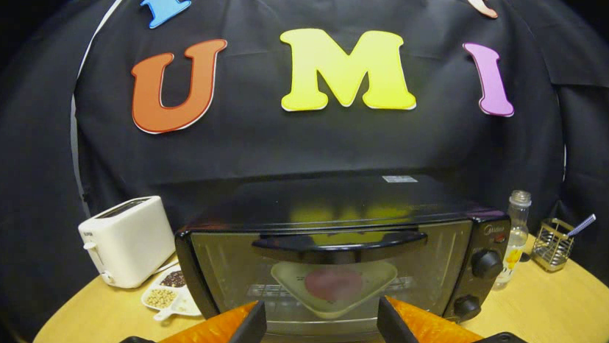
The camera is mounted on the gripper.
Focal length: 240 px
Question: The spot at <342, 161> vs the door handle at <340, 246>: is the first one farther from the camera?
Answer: Yes.

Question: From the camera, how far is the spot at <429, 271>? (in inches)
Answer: 7.2

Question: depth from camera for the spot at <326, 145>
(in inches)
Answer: 22.0

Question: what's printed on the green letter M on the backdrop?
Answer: The M is yellow, not green, and nothing is printed on it.

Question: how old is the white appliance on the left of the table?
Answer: can't tell from the photo

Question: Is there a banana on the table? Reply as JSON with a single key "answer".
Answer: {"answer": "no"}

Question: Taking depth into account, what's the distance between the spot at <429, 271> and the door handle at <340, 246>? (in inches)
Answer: 4.3

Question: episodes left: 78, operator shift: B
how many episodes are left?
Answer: 78 episodes

